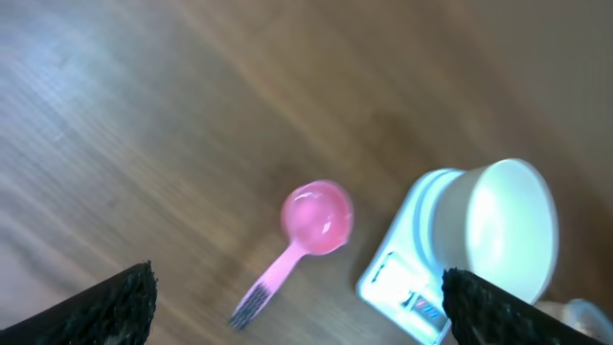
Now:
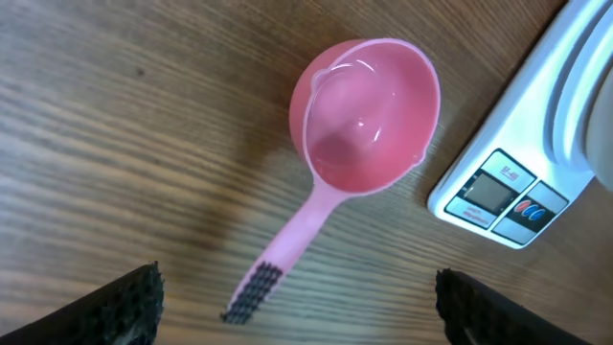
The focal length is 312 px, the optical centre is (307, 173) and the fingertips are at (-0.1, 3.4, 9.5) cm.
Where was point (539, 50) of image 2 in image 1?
[404, 203]
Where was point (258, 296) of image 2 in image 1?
[251, 311]
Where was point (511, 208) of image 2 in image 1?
[413, 304]
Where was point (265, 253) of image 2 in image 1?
[260, 278]
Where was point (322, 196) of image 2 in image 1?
[295, 248]
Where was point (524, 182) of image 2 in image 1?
[415, 283]
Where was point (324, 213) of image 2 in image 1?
[294, 259]
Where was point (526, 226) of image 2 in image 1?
[429, 325]
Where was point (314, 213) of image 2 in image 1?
[289, 258]
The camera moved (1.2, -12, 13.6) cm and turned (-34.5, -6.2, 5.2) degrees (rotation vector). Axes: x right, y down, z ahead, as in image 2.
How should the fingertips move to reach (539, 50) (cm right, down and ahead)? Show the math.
In image 1: (404, 203)
Lens distortion: small
Corrected for the turn = (404, 203) rotated by (34.5, 6.2, -5.2) degrees = (455, -17)
Parallax in x = 455 − 539 = -84 px
Pixels from centre = 455 − 307 = 148 px
Depth = (focal length × move right − pixels from centre × move ahead) / parallax = (312 × 1.2 − 148 × 13.6) / (-84) = (374.4 − 2012.8) / (-84) = -1638.4 / (-84) = 19.5 cm
Right of the camera ≈ 14.8 cm
Down from the camera ≈ -7.8 cm
Offset = (right, down, depth) − fingertips = (14.8, -7.8, 19.5) − (-0.1, 3.4, 9.5) = (14.9, -11.2, 10.0) cm
Between the fingers? no
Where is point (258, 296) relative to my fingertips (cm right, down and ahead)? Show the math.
In image 1: (251, 311)
Lens distortion: small
Corrected for the turn = (251, 311) rotated by (34.5, 6.2, -5.2) degrees = (292, 117)
Parallax in y = 117 − 296 = -179 px
Pixels from centre = 117 − 173 = -56 px
Depth = (focal length × move down − pixels from centre × move ahead) / parallax = (312 × (-12) − (-56) × 13.6) / (-179) = (-3744 − (-761.6)) / (-179) = -2982.4 / (-179) = 16.7 cm
Right of the camera = (x − centre x) × depth / focal length = (258 − 307) × 16.7 / 312 = -2.6 cm
Down from the camera = (y − centre y) × depth / focal length = (296 − 173) × 16.7 / 312 = 6.6 cm
Offset = (right, down, depth) − fingertips = (-2.6, 6.6, 16.7) − (-0.1, 3.4, 9.5) = (-2.5, 3.2, 7.2) cm
Between the fingers? no
